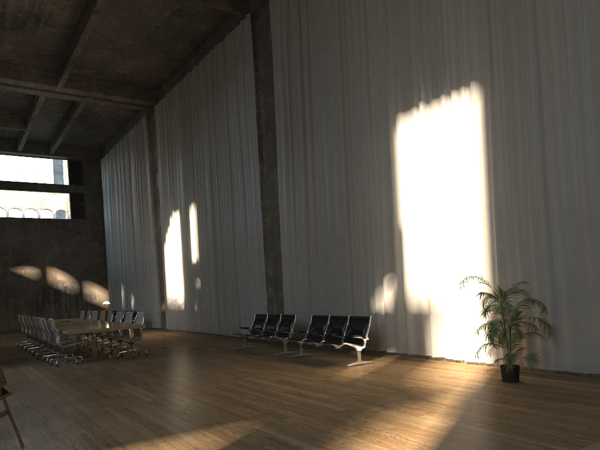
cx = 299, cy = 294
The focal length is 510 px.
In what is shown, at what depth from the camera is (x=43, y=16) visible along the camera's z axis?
568 inches

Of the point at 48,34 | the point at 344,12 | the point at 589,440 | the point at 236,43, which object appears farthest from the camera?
the point at 48,34

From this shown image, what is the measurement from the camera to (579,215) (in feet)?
22.1

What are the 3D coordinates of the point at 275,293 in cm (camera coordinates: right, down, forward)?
(-65, -4, 1348)

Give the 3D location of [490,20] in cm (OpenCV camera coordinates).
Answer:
(283, -408, 767)

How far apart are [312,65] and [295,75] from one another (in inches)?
25.4

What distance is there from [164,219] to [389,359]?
1286 centimetres

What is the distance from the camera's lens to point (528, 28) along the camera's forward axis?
719 cm

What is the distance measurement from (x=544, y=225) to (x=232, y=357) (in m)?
6.58

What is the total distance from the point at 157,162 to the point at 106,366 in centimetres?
1207

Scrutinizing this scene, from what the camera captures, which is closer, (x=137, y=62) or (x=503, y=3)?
(x=503, y=3)

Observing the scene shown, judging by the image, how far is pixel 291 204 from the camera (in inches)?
481

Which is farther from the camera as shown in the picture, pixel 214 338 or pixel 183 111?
pixel 183 111

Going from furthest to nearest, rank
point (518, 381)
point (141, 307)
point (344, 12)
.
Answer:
point (141, 307)
point (344, 12)
point (518, 381)

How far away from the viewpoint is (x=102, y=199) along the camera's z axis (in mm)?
27771

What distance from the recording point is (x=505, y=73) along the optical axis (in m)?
7.53

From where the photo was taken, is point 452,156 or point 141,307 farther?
point 141,307

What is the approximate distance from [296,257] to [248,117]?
4360 millimetres

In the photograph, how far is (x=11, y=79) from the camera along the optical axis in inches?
674

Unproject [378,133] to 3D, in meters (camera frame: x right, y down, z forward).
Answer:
(1.48, -3.04, 9.70)

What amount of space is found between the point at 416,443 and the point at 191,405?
3072 millimetres

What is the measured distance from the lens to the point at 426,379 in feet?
24.0

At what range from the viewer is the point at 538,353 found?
7.31 m
